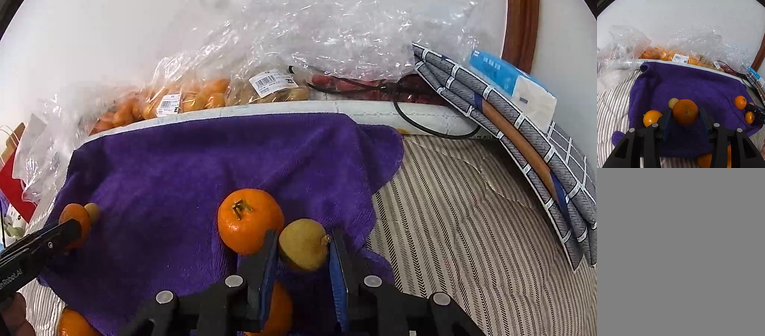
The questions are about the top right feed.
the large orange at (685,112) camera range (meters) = 0.102
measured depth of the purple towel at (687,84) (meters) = 0.219
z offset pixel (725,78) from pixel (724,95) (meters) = 0.036
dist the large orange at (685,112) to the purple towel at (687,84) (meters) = 0.124
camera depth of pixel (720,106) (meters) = 0.183
